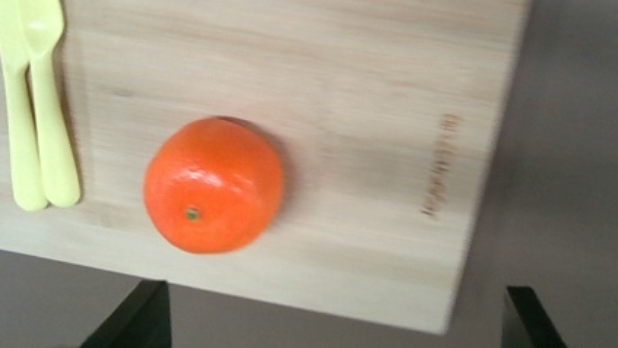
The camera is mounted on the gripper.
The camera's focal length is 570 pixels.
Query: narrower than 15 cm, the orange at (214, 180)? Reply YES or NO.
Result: YES
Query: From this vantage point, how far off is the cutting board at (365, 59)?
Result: That's 32.5 cm.
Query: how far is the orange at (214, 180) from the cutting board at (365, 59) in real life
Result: My estimate is 10.7 cm.
